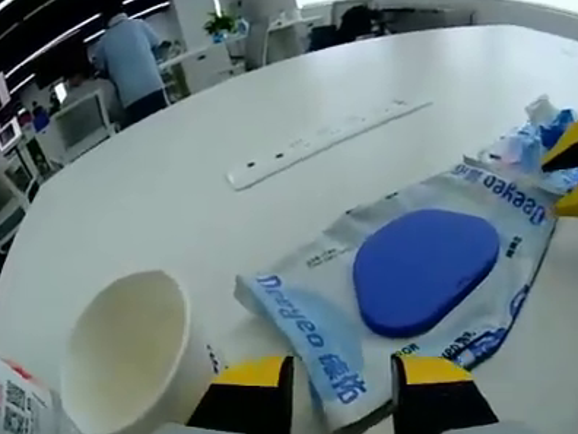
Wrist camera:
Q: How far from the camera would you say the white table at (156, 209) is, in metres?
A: 0.332 metres
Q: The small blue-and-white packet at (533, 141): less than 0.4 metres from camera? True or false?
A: true
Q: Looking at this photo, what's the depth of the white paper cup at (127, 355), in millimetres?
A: 120 millimetres
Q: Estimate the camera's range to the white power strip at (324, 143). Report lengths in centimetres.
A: 34.8 centimetres
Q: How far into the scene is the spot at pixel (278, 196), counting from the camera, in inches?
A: 11.4 inches
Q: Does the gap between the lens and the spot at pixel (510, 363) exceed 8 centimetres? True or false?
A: true
